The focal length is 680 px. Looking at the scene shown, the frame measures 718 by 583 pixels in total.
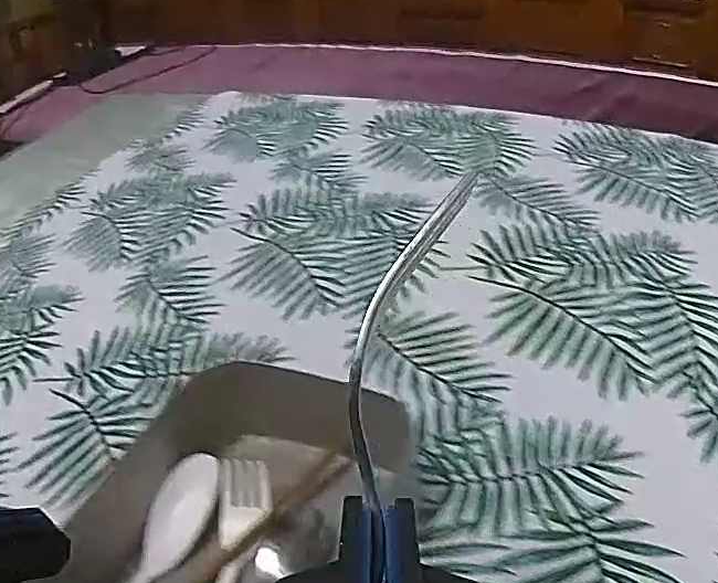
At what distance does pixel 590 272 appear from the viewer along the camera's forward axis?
0.455 metres

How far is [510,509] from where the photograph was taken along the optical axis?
305mm

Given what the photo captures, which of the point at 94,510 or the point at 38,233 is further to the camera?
the point at 38,233

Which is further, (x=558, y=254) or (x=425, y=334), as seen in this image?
(x=558, y=254)

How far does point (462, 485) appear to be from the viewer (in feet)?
1.056

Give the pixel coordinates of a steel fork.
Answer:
(366, 325)

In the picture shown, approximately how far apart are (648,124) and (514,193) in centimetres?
51.6

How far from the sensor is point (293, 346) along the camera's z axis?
43.0cm

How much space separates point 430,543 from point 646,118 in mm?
864

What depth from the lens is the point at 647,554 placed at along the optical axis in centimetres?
27.0

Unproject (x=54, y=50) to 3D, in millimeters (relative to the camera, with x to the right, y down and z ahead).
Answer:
(-868, -706, 1731)

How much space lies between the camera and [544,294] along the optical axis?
439 mm

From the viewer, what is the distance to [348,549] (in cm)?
10.1

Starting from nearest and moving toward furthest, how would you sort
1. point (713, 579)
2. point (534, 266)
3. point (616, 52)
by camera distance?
point (713, 579) → point (534, 266) → point (616, 52)

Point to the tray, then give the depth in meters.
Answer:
(204, 404), 0.339 meters

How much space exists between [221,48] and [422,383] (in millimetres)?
1495

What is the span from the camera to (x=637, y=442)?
0.325 m

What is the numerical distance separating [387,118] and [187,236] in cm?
27.9

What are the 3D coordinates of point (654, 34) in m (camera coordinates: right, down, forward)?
(0.550, -0.496, 1.137)
